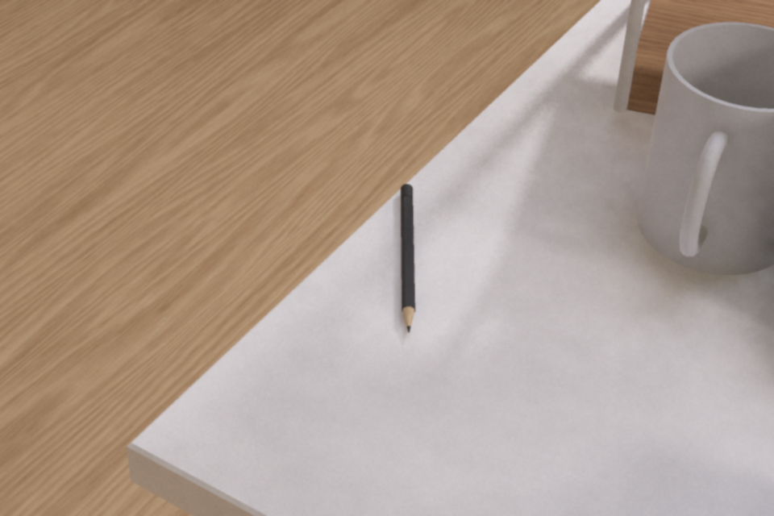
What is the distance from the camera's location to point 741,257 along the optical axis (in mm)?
817

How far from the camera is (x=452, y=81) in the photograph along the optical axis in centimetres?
239.4

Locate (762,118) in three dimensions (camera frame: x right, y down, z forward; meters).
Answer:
(0.199, -0.074, 0.755)

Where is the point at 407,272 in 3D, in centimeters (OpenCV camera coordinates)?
(1.2, 0.8, 80.5)

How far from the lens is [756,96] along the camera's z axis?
845mm

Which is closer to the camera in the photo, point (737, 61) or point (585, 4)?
point (737, 61)

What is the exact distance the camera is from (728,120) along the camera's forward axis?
29.93 inches

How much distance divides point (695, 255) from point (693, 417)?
0.12 m

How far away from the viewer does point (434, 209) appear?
2.830 feet

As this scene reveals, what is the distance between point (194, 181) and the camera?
215.6 cm

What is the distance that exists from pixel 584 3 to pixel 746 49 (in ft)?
5.97

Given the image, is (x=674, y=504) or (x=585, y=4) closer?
(x=674, y=504)

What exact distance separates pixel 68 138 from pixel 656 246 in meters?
1.55

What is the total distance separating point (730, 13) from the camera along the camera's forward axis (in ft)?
3.40

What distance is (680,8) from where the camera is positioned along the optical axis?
103.9 centimetres

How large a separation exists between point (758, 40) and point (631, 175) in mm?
120

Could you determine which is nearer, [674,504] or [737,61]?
[674,504]
